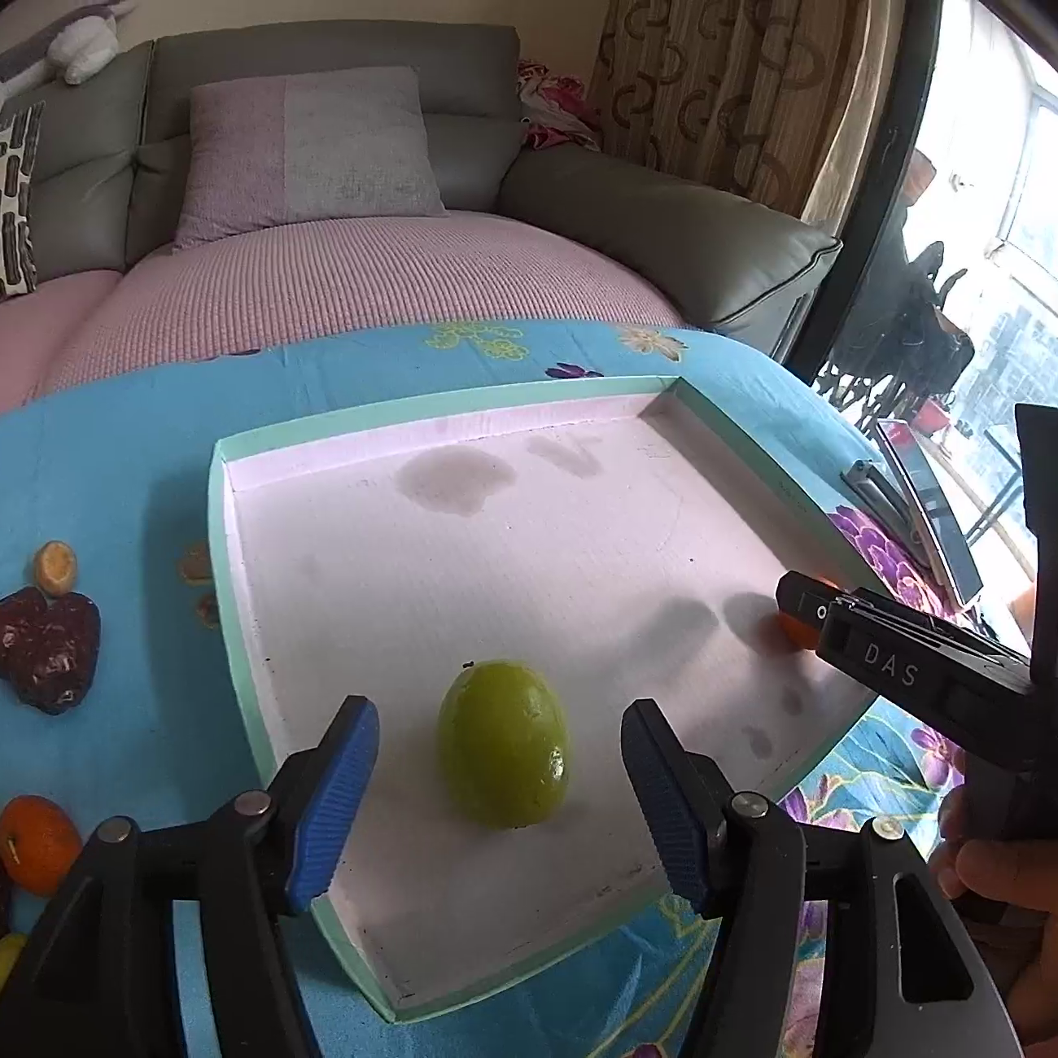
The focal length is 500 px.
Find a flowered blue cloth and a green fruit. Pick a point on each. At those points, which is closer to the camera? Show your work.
Flowered blue cloth: pixel (100, 468), depth ≈ 21.6 cm
Green fruit: pixel (502, 732), depth ≈ 12.7 cm
Comparison: 12.7 < 21.6
Closer to the camera: green fruit
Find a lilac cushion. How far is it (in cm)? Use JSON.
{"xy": [253, 181], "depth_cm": 46.8}
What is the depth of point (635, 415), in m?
0.32
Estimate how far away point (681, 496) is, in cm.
26.8
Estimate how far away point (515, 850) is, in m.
0.14
